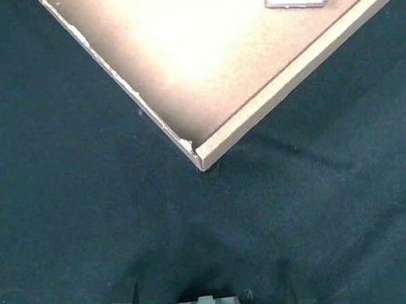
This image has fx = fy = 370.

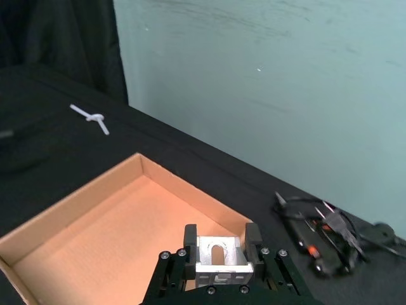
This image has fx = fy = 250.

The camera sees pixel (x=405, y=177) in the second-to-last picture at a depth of 8.1 inches.
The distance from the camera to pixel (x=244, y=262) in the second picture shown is 5.8 inches.
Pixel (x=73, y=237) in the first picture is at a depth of 8.0 inches.
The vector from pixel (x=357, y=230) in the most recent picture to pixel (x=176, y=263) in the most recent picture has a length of 10.3 inches.
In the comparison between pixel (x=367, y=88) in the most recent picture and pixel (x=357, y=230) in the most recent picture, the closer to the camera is pixel (x=357, y=230) in the most recent picture.
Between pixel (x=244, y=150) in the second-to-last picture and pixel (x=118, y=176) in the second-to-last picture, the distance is 2.9 inches.
